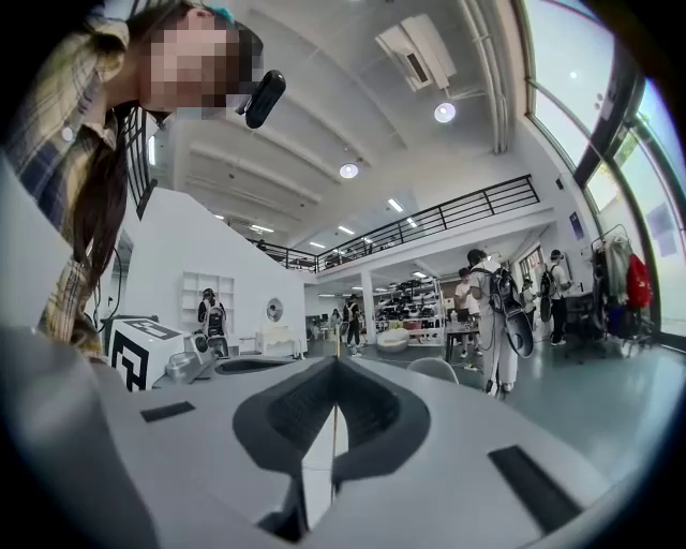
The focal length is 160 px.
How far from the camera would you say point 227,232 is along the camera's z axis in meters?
3.03

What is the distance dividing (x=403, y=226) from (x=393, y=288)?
76.12 inches

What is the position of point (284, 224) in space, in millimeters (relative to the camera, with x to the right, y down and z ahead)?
(-2806, -2597, 7765)

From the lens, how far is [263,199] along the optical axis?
5.90 m

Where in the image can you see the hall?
(488,310)

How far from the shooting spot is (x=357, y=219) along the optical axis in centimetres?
701.8

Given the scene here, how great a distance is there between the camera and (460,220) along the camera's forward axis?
11.303 ft

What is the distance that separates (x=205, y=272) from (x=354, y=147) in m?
5.17

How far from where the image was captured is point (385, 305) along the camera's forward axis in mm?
4611

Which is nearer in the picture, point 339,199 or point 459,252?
point 459,252

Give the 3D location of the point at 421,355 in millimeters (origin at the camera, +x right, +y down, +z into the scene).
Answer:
(1780, 1734, 3101)

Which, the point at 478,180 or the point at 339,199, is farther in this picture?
the point at 339,199

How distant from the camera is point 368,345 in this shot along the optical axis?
4618 millimetres

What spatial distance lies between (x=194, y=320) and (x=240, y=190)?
17.438ft

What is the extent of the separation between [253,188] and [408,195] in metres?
5.99

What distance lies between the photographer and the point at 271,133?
142.14 inches

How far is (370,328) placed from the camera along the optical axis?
15.319ft
